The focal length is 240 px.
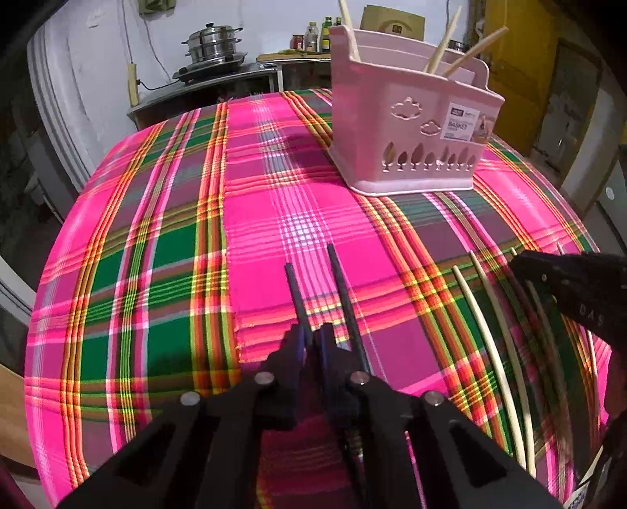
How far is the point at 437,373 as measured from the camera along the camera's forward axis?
0.111m

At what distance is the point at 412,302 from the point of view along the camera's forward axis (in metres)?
0.136

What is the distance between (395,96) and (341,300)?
14.0cm

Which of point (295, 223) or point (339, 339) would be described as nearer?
point (339, 339)

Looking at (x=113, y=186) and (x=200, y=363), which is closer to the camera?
(x=200, y=363)

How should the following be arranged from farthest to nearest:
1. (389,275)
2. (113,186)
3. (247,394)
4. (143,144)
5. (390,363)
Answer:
(143,144) → (113,186) → (389,275) → (390,363) → (247,394)

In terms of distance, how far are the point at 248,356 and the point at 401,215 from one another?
148mm

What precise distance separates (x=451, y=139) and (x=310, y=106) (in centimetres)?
26.9

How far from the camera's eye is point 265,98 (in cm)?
37.7

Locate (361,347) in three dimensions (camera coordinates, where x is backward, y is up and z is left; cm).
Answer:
(-12.2, -4.2, -2.7)

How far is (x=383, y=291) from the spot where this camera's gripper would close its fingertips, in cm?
5.1

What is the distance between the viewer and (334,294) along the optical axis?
0.140 meters

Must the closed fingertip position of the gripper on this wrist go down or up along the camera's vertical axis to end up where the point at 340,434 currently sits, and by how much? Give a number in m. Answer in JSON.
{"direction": "down", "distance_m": 0.046}

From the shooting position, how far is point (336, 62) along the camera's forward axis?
5.69 inches

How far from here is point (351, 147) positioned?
0.585ft

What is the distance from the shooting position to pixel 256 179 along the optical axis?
0.208m

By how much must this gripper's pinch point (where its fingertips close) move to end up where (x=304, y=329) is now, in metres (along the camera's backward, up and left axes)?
(0.014, 0.005, 0.003)

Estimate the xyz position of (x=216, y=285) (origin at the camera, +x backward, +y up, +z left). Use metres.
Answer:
(-0.144, -0.011, 0.059)

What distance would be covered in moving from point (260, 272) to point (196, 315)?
49 mm

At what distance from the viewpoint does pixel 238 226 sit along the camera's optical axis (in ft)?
0.566

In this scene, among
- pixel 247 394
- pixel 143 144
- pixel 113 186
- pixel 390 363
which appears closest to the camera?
pixel 247 394

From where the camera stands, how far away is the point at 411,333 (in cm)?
12.5

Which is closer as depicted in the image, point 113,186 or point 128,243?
point 128,243

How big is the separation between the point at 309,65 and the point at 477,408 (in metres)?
1.493

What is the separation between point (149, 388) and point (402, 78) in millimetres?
248

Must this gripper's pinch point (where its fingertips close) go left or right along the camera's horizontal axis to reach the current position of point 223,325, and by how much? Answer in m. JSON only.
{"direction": "left", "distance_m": 0.049}

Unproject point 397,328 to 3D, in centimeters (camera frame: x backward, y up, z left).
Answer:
(-12.7, -3.4, -4.9)
